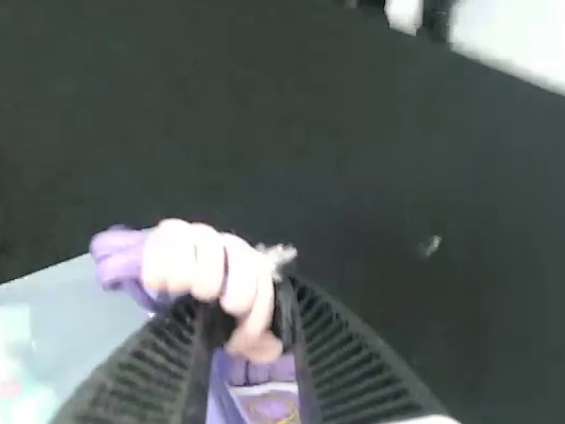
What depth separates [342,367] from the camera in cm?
9.6

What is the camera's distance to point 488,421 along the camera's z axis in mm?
320

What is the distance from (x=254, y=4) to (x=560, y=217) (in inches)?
11.20

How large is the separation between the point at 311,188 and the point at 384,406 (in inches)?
9.93

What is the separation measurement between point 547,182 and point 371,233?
15.7 centimetres

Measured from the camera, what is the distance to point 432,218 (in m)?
0.348

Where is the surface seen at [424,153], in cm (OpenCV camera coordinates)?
(10.7, -4.4, 36.0)

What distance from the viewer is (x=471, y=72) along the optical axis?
0.390 metres

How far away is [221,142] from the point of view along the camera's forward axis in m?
0.328

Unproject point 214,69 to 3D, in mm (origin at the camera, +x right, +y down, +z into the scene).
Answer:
(-48, -100, 340)

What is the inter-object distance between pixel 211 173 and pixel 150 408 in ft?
0.795

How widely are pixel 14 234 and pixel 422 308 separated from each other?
26.5 centimetres

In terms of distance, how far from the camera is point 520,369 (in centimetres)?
33.4

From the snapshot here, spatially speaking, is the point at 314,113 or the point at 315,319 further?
the point at 314,113

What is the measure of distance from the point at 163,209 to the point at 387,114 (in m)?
0.179

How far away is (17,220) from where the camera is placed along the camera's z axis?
28.9cm

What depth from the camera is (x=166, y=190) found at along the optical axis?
1.023ft

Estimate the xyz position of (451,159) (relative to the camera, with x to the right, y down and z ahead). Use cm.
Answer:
(12.8, -4.0, 36.4)

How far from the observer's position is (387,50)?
1.233ft

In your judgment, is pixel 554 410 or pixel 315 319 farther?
pixel 554 410

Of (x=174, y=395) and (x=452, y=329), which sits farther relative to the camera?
(x=452, y=329)
